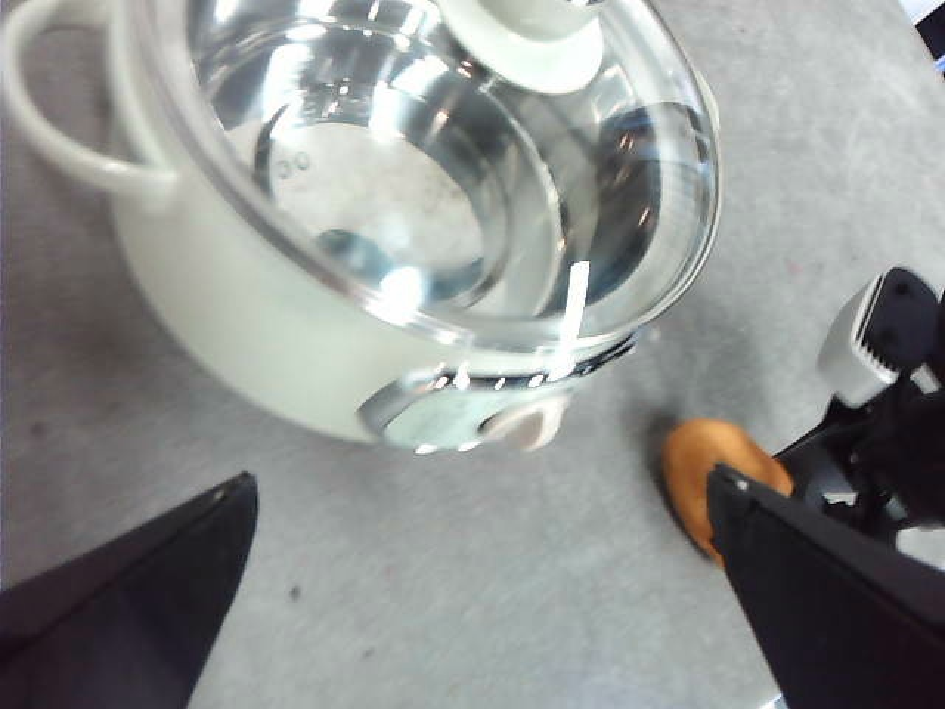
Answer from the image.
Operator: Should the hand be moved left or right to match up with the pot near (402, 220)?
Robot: left
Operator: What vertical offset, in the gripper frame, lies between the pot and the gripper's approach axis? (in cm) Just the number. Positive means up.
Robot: 1.2
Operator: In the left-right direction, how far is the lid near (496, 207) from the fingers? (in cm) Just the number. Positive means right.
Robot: 0.8
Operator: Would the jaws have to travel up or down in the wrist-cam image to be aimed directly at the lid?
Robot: up
